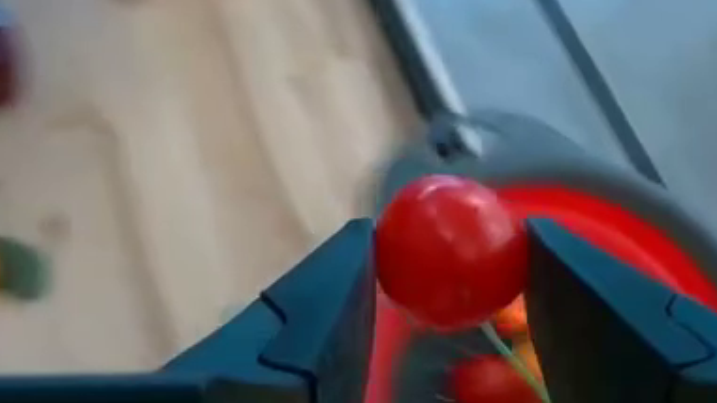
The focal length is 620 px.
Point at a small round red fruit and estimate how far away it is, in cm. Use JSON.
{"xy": [450, 238], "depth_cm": 9.2}
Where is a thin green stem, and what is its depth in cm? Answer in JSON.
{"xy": [505, 347], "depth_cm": 27.3}
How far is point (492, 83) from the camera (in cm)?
169.6
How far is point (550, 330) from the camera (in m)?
0.089
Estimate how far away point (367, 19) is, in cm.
54.4
